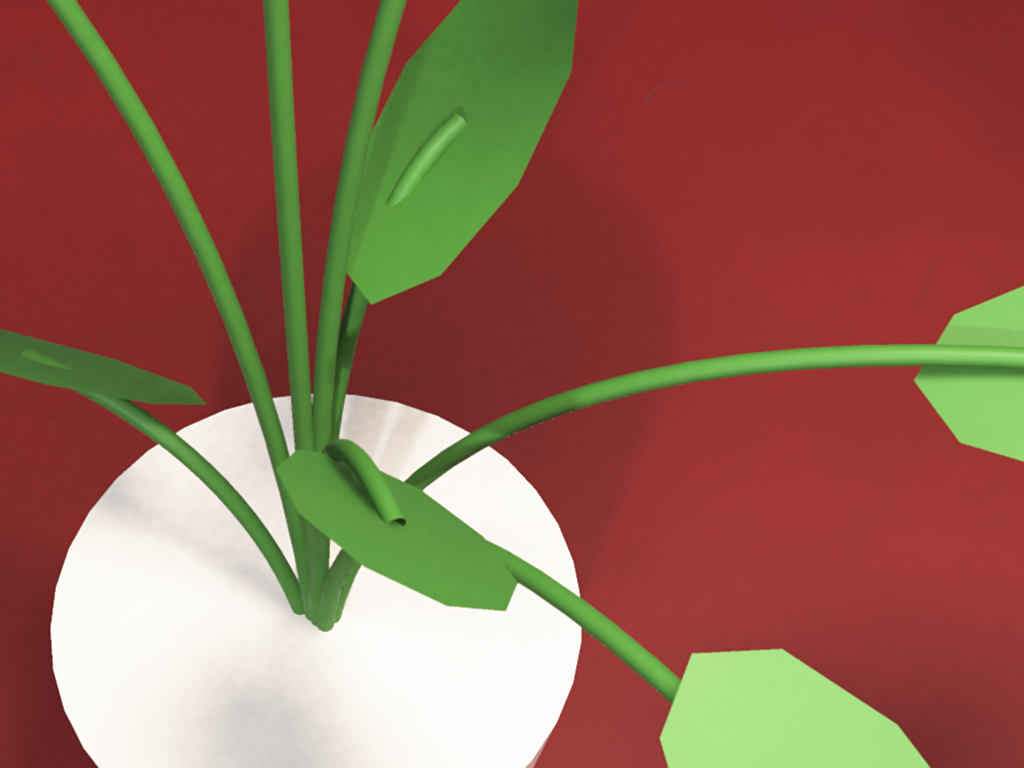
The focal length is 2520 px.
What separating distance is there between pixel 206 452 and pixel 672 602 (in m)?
0.16

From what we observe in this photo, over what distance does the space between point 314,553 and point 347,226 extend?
0.10m

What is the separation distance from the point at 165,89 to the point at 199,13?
0.106 ft

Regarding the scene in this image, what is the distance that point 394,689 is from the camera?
1.793 feet

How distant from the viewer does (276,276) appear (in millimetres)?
735

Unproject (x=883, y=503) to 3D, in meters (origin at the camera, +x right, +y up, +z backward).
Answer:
(0.103, -0.033, -0.698)

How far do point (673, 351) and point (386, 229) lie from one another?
0.27 metres

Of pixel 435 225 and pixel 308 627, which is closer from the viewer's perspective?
pixel 435 225

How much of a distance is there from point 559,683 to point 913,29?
12.78 inches

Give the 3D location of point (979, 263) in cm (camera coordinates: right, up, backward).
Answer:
(13.8, 3.6, -74.4)

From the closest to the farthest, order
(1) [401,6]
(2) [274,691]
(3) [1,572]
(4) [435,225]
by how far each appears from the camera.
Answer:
(1) [401,6]
(4) [435,225]
(2) [274,691]
(3) [1,572]

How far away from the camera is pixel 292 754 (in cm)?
53.7

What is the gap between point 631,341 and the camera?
72.6cm

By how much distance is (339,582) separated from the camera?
52.5 centimetres

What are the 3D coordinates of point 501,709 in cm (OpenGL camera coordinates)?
(-0.2, -7.0, -54.4)

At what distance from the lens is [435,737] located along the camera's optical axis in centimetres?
54.0

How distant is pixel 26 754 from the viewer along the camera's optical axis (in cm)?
65.0

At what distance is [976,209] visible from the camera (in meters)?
0.76

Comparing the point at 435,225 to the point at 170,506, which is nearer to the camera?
the point at 435,225

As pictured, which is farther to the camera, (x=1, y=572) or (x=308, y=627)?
(x=1, y=572)

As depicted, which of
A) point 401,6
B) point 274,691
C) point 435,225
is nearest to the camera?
point 401,6

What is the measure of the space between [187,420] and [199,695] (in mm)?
174

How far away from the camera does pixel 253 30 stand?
78.7 cm
